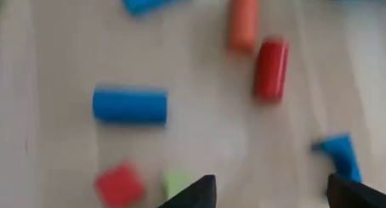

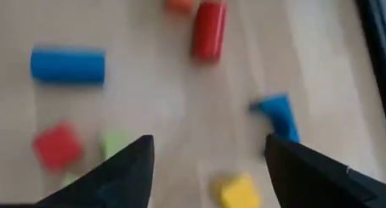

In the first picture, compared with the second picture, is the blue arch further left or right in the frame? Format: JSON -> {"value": "right"}
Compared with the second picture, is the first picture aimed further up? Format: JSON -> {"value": "yes"}
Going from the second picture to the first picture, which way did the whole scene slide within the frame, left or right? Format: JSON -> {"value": "right"}
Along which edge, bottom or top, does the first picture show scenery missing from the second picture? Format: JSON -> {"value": "top"}
